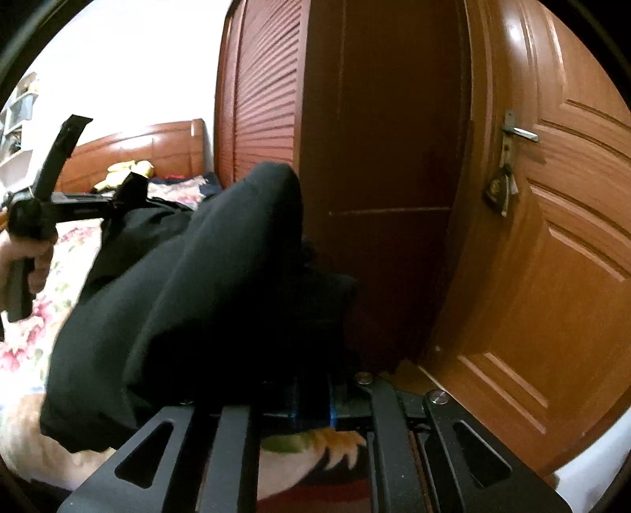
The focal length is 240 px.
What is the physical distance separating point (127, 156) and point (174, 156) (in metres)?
0.401

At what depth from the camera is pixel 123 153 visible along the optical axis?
1355mm

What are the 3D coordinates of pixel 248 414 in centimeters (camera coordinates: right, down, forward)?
(-1.9, 4.6, 6.0)

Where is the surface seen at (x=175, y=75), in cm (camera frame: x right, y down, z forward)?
(-111.3, -146.0, 137.3)

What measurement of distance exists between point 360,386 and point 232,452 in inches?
1.88

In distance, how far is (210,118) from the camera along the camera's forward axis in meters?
1.659

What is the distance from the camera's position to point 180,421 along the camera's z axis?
0.052 metres

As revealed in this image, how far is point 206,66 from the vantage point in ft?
4.780

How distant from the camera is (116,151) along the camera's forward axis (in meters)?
1.321

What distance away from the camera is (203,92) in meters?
1.550

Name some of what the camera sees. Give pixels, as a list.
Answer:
- garment [197, 296]

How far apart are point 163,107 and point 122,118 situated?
0.363m

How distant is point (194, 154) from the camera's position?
1667 mm

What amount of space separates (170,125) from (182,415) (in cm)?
209.6

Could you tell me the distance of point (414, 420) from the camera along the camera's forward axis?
0.202ft
